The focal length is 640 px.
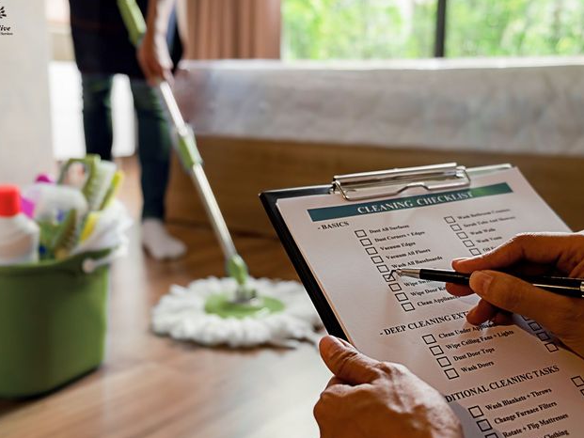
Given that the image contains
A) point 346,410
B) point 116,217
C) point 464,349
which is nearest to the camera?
point 346,410

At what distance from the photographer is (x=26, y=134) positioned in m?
1.05

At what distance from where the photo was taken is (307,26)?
4.25 m

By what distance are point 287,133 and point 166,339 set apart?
3.11ft

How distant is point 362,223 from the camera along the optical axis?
0.58 metres

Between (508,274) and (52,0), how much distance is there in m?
1.15

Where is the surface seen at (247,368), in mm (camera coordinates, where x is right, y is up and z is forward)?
(-76, -257, 1101)

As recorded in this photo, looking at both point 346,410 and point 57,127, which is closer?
point 346,410

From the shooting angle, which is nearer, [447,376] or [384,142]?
[447,376]

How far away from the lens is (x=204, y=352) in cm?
117

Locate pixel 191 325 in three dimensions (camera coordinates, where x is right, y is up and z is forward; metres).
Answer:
(-0.19, -0.21, 1.24)

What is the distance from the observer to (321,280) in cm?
53

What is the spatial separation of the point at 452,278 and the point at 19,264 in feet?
2.08

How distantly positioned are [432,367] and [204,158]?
1.75 meters

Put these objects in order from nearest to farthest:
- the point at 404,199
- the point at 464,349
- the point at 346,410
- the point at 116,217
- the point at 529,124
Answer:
the point at 346,410
the point at 464,349
the point at 404,199
the point at 116,217
the point at 529,124

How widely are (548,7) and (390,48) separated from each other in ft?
3.09

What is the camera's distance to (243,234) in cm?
212

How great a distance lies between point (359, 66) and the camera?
196cm

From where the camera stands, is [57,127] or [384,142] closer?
[384,142]

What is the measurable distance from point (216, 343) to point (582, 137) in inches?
40.1

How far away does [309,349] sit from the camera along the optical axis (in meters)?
1.19

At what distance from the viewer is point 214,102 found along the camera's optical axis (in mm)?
2154

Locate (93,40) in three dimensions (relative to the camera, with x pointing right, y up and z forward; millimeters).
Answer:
(-477, 428, 1540)
